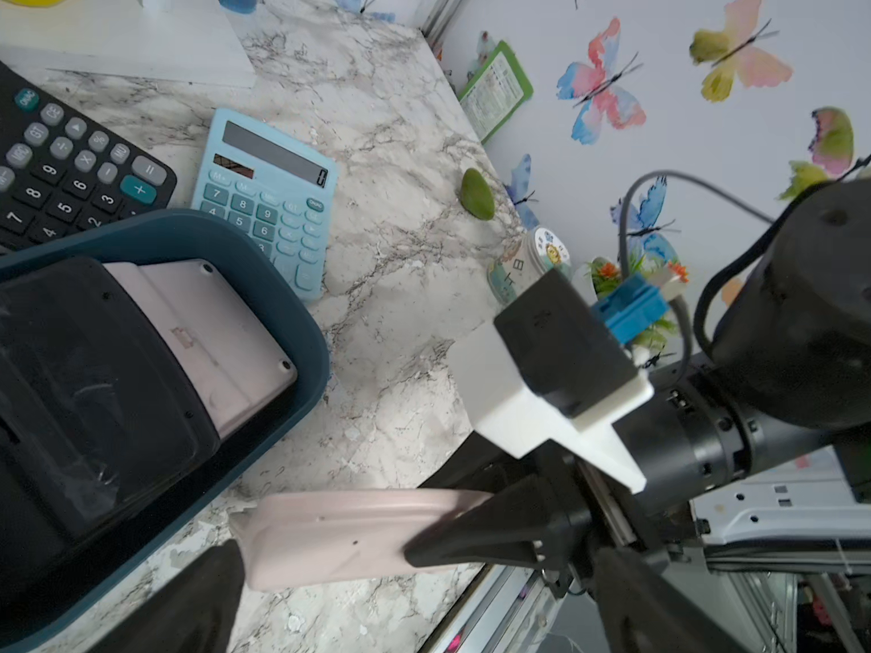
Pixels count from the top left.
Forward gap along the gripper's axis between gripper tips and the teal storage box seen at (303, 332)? 20.8 cm
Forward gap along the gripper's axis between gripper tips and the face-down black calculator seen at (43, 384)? 8.6 cm
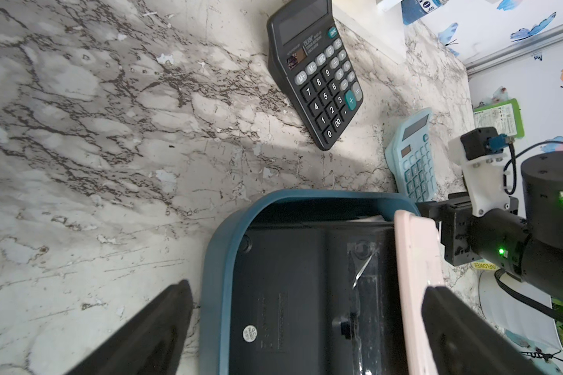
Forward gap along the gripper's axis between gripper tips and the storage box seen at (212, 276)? 5.4 cm
